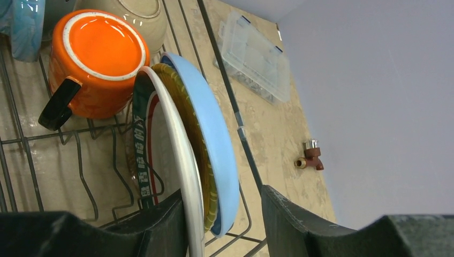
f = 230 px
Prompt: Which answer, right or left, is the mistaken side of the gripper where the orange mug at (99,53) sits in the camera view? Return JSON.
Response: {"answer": "right"}

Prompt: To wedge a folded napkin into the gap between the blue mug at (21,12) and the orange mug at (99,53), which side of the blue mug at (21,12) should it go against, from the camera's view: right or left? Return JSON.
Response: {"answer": "right"}

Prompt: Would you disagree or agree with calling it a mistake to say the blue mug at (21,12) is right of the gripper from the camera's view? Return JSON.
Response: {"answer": "agree"}

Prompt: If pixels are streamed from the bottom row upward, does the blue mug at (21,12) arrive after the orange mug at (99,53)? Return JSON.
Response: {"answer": "yes"}

